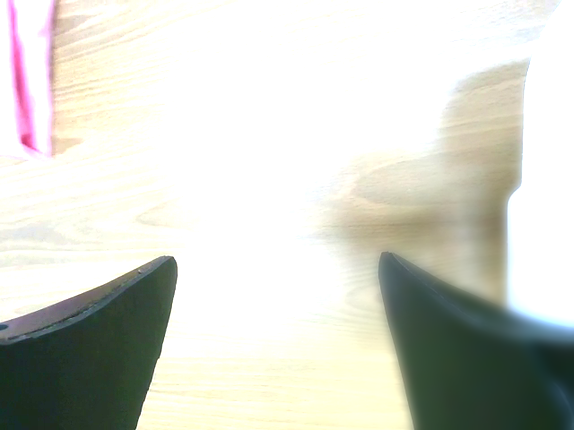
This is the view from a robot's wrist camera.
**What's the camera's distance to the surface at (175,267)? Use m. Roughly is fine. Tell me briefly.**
Looks like 0.15 m.

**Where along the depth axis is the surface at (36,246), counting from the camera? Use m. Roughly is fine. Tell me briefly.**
0.29 m or so.

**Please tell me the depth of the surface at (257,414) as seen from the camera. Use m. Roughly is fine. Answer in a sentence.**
The camera is 0.26 m from the surface at (257,414).

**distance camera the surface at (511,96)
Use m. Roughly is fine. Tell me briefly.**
Around 0.18 m.

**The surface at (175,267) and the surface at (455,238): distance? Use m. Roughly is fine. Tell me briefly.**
Straight line: 0.15 m.

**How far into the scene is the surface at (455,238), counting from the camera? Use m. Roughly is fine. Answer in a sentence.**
The depth is 0.20 m.

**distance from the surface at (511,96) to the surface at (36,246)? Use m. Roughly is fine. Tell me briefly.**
About 0.35 m.

